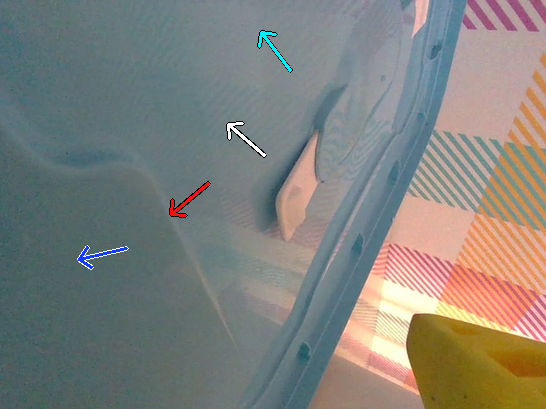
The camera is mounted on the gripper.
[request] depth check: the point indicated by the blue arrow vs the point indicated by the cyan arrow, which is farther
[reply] The point indicated by the cyan arrow is the farther one.
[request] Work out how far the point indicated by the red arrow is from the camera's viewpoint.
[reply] Somewhere near 9.2 centimeters.
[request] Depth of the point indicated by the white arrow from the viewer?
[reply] Roughly 10.1 centimeters.
